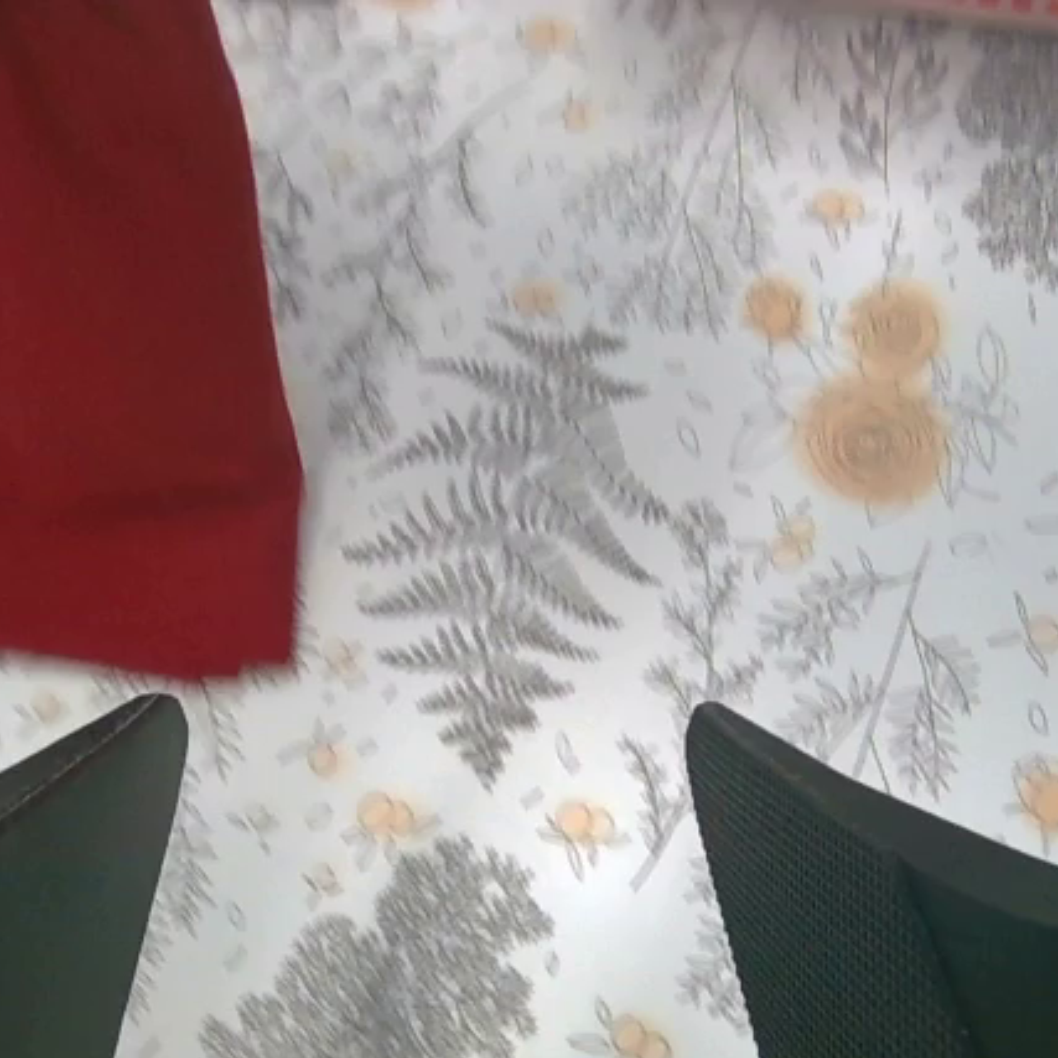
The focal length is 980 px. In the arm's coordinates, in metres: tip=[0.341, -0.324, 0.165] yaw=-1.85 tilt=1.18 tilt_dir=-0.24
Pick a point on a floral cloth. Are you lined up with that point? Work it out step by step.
Floral cloth: at (761, 360)
Spot straight below the gripper: (487, 809)
Offset right in the picture ≈ 0.094 m
Offset up in the picture ≈ 0.145 m
Picture right, in the arm's axes = (cos(yaw), sin(yaw)) = (cos(-1.85), sin(-1.85)) = (-0.276, -0.961)
Picture up, in the arm's axes = (-sin(yaw), cos(yaw)) = (0.961, -0.276)
Move = offset right × picture right + offset up × picture up = 0.094 × (-0.276, -0.961) + 0.145 × (0.961, -0.276) = (0.113, -0.130) m
New position = tip + move = (0.341, -0.324) + (0.113, -0.130) = (0.454, -0.454) m
Distance to move = √(0.113² + (-0.130)²) = 0.172 m
Lined up (within 0.02 m)? 0.172 ≥ 0.02, so no
